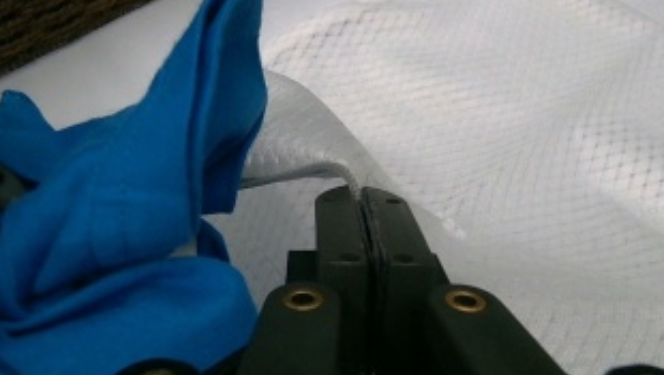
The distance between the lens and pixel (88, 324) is 8.3cm.
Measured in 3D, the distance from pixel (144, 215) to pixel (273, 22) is 22.0cm.
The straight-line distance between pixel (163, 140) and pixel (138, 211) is 1.4cm.
